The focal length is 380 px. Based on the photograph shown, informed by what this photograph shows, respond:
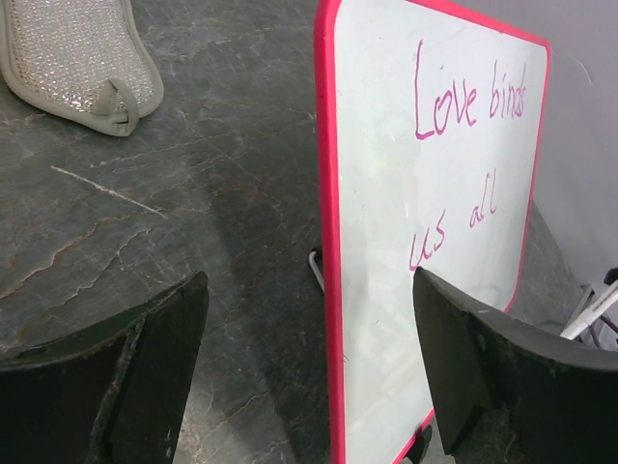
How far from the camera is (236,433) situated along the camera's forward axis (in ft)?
0.725

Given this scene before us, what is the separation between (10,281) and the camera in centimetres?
18.3

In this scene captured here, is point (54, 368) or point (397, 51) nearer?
point (54, 368)

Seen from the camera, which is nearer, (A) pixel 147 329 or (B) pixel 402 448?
(A) pixel 147 329

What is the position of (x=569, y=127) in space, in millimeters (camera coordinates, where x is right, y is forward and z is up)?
(467, 689, 194)

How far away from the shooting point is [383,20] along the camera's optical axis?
151 millimetres

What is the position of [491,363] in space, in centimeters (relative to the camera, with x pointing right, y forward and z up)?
(3.9, 8.3, -2.9)

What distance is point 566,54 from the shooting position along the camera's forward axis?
673mm

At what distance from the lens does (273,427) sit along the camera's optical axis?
237 millimetres

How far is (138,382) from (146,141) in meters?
0.209

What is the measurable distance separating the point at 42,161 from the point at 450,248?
25.5 centimetres

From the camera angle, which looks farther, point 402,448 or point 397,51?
point 402,448

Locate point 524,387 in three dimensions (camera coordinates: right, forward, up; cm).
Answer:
(4.0, 7.2, -2.9)

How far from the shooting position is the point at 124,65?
0.255m

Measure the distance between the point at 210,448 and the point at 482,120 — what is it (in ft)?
0.876

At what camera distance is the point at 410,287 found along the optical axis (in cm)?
21.6

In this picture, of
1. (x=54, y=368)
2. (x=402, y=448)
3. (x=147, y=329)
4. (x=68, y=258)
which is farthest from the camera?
(x=402, y=448)

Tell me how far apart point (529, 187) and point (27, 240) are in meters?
0.437

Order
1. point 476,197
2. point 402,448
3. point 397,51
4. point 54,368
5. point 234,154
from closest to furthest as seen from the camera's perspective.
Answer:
point 54,368
point 397,51
point 402,448
point 476,197
point 234,154

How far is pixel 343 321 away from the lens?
0.552 ft

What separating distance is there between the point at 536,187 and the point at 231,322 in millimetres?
714

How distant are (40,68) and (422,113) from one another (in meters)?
0.221

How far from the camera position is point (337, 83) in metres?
0.137
